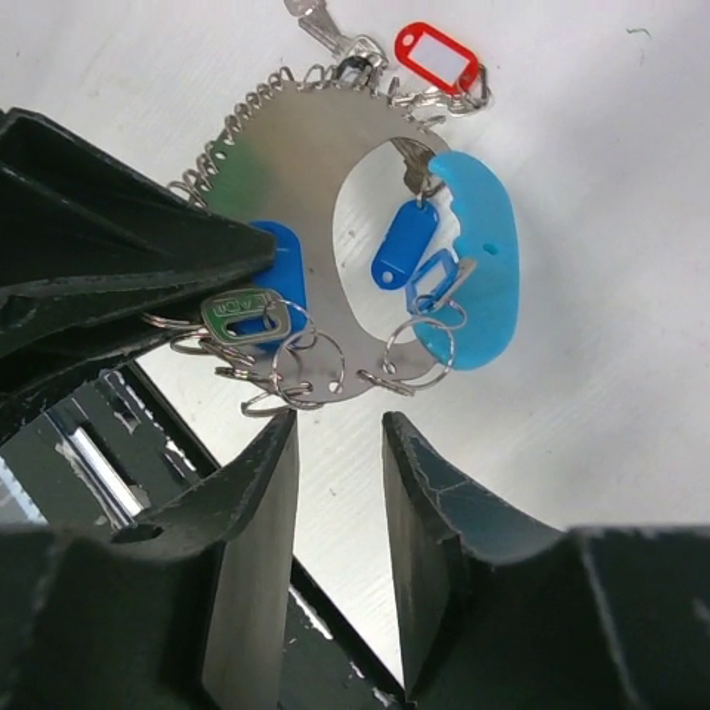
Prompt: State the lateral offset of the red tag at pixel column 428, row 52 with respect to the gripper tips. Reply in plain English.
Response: I'd say 4.3 centimetres right.

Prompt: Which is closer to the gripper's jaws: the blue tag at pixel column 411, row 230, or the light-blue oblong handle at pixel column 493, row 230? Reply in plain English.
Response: That's the light-blue oblong handle.

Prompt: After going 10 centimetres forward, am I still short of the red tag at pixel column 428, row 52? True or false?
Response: true

